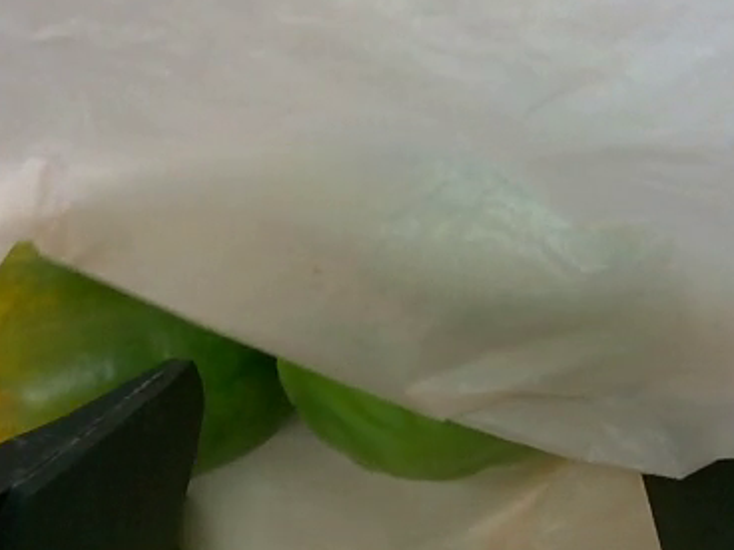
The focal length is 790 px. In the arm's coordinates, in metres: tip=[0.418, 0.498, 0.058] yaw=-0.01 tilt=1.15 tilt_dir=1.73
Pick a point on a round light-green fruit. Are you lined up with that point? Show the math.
Round light-green fruit: at (381, 429)
Where the gripper would land if lowered straight down: (479, 399)
Offset right in the image ~ -0.009 m
Offset up in the image ~ -0.008 m
Image right, in the arm's axes = (cos(yaw), sin(yaw)) = (cos(-0.01), sin(-0.01)) = (1.000, -0.010)
Image up, in the arm's axes = (-sin(yaw), cos(yaw)) = (0.010, 1.000)
Move = offset right * image right + offset up * image up = -0.009 * (1.000, -0.010) + (-0.008) * (0.010, 1.000) = (-0.009, -0.008) m
Target = tip + move = (0.418, 0.498) + (-0.009, -0.008) = (0.409, 0.490) m
Length of the move = sqrt((-0.009)**2 + (-0.008)**2) = 0.012 m
Lined up (within 0.02 m)? 0.012 < 0.02, so yes
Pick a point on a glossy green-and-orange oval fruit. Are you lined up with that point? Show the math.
Glossy green-and-orange oval fruit: at (2, 363)
Where the gripper would land if lowered straight down: (479, 399)
Offset right in the image ~ -0.083 m
Offset up in the image ~ 0.005 m
Image right, in the arm's axes = (cos(yaw), sin(yaw)) = (cos(-0.01), sin(-0.01)) = (1.000, -0.010)
Image up, in the arm's axes = (-sin(yaw), cos(yaw)) = (0.010, 1.000)
Move = offset right * image right + offset up * image up = -0.083 * (1.000, -0.010) + 0.005 * (0.010, 1.000) = (-0.083, 0.006) m
Target = tip + move = (0.418, 0.498) + (-0.083, 0.006) = (0.335, 0.504) m
Length of the move = sqrt((-0.083)**2 + 0.006**2) = 0.083 m
Lined up (within 0.02 m)? 0.083 >= 0.02, so no
